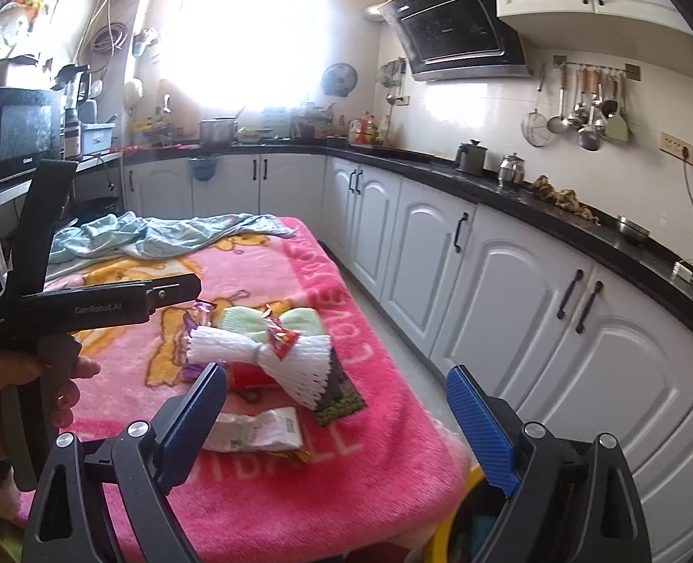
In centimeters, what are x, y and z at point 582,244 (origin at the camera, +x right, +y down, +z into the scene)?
(50.1, -8.2, 47.3)

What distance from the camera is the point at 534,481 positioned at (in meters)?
0.05

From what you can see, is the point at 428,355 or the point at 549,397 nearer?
the point at 549,397

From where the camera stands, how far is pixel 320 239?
1.99 m

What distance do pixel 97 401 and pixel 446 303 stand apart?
95.0 cm

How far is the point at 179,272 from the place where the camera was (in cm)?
48.5

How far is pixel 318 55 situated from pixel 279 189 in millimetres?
1242

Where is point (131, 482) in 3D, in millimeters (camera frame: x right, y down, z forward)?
(-53, 50, 45)

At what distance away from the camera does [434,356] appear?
1.02 m

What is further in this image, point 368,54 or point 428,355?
point 368,54

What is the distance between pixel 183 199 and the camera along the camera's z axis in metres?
1.48

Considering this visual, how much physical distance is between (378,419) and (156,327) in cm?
31.4

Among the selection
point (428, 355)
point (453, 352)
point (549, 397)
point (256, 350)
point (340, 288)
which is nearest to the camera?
point (256, 350)

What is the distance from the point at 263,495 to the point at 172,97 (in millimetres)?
2301

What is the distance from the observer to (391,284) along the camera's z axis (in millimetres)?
1253

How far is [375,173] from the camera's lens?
1.27 meters

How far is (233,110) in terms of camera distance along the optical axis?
1.76 metres
